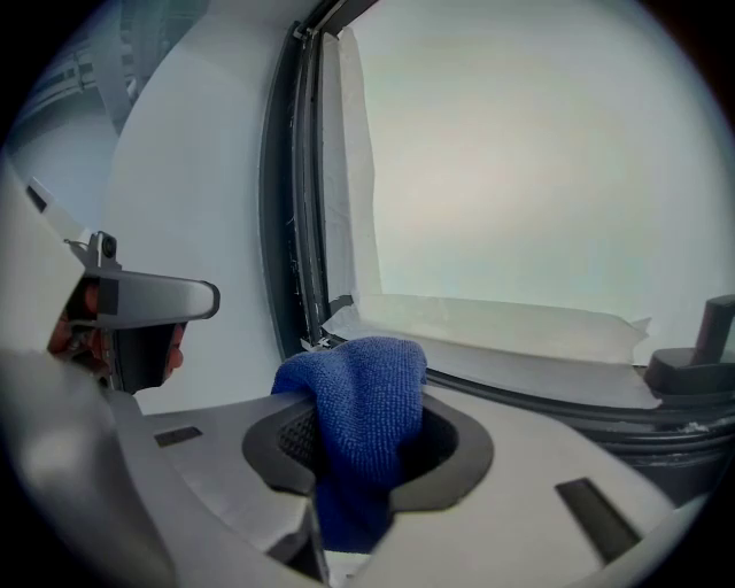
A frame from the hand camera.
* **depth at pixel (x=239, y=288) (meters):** 0.22
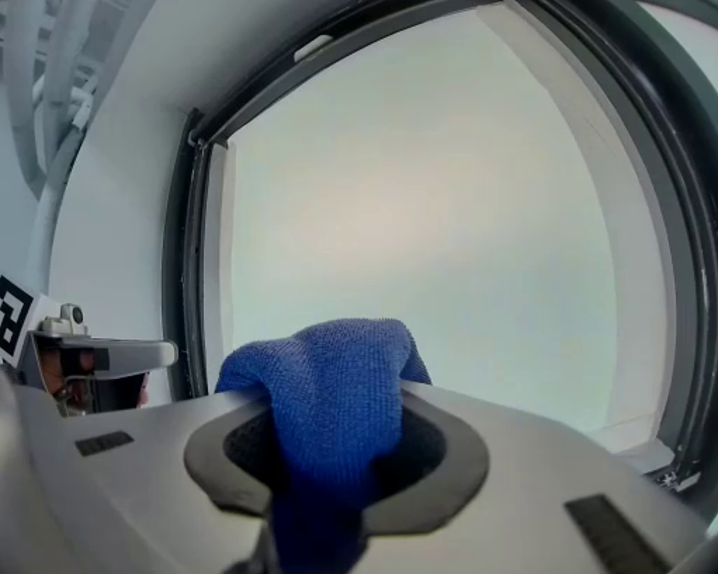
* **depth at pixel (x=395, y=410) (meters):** 0.08
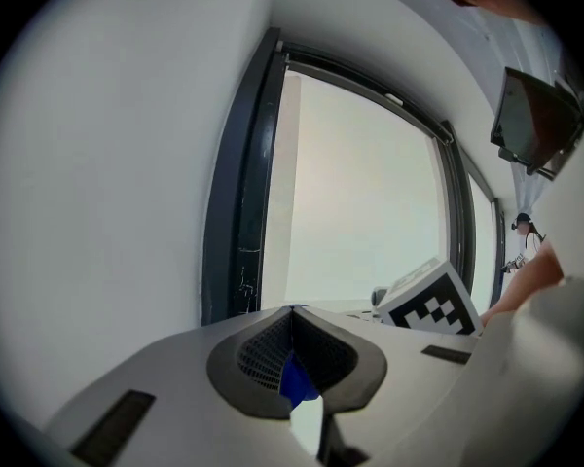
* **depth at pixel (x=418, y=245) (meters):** 0.43
